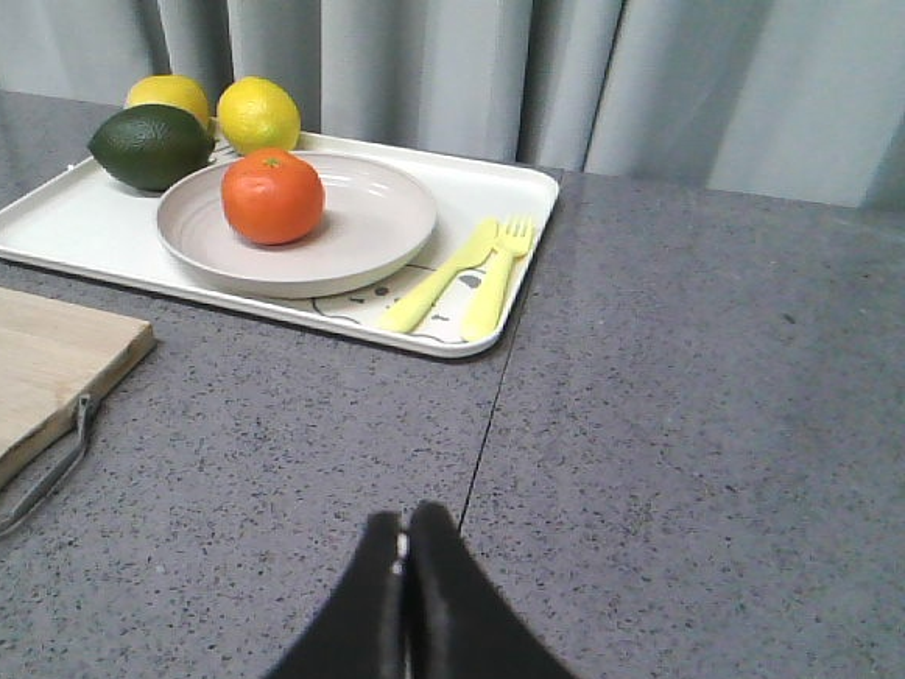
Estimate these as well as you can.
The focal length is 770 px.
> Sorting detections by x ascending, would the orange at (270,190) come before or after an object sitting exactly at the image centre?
Before.
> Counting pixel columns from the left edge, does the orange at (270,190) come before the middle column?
Yes.
